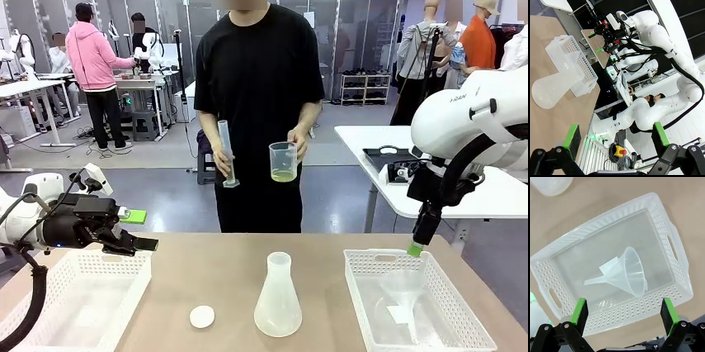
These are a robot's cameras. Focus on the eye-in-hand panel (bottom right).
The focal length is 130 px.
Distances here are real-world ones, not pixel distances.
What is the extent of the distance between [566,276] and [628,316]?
0.18 m

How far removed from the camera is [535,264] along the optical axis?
0.826 feet

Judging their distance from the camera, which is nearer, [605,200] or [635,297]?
[605,200]

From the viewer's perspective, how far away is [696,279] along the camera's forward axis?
0.30m

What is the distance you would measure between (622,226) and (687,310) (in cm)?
29.0

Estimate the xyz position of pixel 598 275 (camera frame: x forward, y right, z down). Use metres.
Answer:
(0.316, -0.045, 0.026)

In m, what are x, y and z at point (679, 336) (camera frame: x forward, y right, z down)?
(0.074, 0.042, 0.049)

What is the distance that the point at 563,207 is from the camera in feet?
0.93

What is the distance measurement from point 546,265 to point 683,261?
30.1 cm

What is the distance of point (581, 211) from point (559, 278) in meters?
0.17

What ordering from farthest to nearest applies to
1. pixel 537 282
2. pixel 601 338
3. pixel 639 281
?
pixel 601 338 → pixel 639 281 → pixel 537 282

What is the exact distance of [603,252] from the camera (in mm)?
303

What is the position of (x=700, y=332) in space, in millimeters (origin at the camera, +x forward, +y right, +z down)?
(76, 62, 51)

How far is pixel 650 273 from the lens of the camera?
30.7 cm

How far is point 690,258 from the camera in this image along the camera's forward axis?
292mm

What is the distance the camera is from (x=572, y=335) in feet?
0.26

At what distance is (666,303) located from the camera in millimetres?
119

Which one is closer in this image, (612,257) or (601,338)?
(612,257)

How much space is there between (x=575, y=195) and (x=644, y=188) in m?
0.16

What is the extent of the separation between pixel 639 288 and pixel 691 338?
0.761 feet

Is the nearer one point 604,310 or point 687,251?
point 687,251

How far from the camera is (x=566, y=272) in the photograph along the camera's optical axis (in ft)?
1.05

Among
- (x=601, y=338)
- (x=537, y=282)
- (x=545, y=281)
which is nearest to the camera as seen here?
(x=537, y=282)
